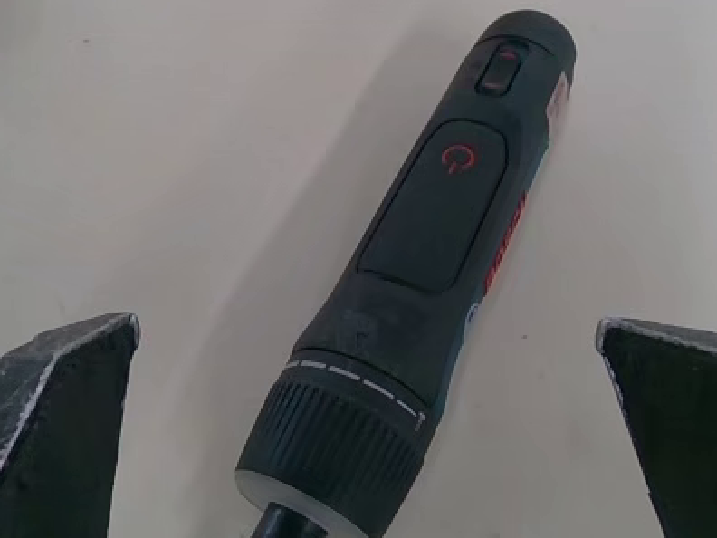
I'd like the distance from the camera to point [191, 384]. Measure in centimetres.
16.6 centimetres.

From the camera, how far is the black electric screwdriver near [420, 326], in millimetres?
147 millimetres.

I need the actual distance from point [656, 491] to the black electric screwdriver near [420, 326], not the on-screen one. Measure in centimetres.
6.3 centimetres.

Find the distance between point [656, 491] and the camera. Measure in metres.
0.092 metres.

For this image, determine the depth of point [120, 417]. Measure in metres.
0.095 metres.

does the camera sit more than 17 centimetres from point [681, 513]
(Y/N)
N.

